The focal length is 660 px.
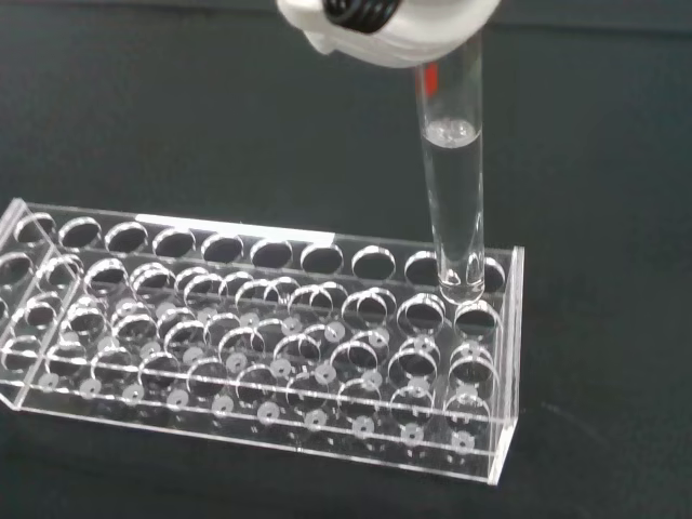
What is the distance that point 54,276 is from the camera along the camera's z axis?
33.2cm

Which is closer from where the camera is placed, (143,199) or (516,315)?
(516,315)

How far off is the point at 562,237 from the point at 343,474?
182 mm

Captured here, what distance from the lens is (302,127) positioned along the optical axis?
44.6 cm

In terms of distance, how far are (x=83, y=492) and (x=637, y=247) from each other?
313 millimetres

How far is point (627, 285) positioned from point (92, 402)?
286mm

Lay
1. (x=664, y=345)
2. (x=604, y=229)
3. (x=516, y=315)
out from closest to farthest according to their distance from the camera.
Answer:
(x=516, y=315) < (x=664, y=345) < (x=604, y=229)

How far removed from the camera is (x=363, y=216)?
397 millimetres

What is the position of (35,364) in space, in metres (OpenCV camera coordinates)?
(-0.159, 0.053, 0.338)

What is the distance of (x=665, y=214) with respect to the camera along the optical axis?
38.2cm

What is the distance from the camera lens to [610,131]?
423 mm

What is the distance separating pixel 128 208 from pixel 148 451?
0.161 metres

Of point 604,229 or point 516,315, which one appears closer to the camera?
point 516,315

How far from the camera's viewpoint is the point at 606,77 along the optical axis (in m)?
0.453

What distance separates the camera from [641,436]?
12.17 inches

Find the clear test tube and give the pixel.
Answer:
(453, 184)

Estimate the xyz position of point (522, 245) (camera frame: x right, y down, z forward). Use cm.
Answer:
(9.9, -0.8, 37.7)

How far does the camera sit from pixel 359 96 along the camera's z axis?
0.459 meters
